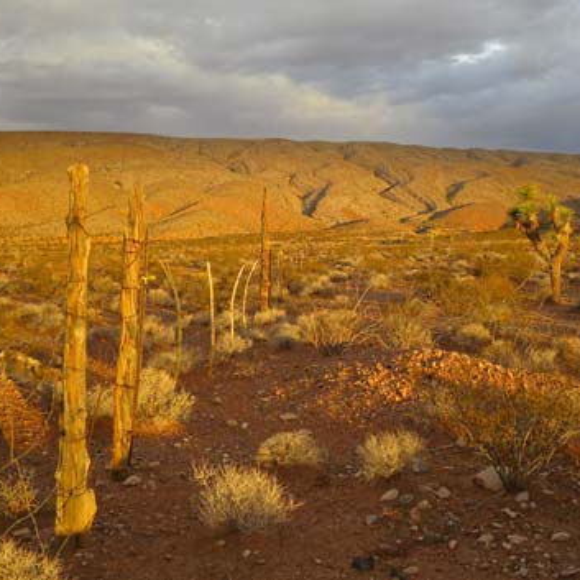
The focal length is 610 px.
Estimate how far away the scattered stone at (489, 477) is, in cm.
593.0
